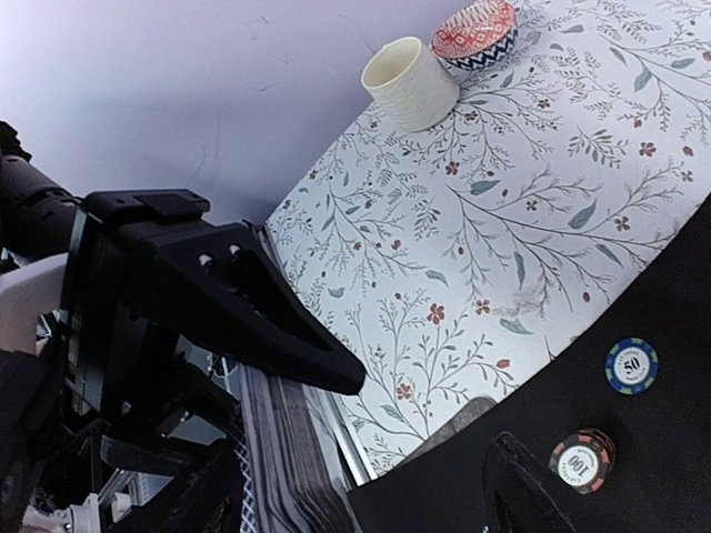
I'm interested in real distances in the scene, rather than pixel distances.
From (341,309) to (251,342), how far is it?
12.80 inches

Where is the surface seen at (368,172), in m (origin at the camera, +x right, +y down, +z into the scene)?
(0.014, -0.121, 0.490)

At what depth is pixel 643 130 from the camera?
0.856 feet

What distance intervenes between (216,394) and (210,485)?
98mm

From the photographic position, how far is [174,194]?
131 mm

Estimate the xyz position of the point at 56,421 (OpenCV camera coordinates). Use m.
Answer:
(-0.075, 0.039, 0.068)

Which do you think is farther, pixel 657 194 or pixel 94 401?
pixel 657 194

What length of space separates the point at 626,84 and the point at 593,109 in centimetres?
4.9

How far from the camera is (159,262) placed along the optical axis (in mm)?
90

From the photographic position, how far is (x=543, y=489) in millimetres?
62

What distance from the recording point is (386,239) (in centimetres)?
42.1

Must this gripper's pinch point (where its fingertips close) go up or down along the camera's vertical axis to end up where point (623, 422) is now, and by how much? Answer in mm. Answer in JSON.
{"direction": "down", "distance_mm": 56}

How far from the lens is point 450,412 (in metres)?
0.293

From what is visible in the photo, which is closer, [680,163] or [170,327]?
[170,327]

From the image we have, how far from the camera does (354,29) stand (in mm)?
530

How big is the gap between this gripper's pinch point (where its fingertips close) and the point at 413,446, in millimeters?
236

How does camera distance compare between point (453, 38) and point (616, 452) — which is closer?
point (616, 452)

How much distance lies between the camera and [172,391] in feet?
0.484

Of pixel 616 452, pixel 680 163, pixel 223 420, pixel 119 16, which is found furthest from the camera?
pixel 119 16

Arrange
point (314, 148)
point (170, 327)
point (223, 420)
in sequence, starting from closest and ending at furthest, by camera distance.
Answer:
1. point (170, 327)
2. point (223, 420)
3. point (314, 148)

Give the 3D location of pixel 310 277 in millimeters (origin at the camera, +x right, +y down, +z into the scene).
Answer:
(-60, 16, 482)

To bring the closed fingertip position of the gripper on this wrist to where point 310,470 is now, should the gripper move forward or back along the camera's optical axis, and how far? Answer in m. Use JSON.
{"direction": "back", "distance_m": 0.017}

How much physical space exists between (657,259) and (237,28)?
1.914ft

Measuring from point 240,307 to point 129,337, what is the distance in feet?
0.156

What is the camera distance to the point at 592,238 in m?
0.268

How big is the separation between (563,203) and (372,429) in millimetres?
269

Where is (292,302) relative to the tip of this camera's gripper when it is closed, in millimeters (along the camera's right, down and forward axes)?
(-24, -39, 37)
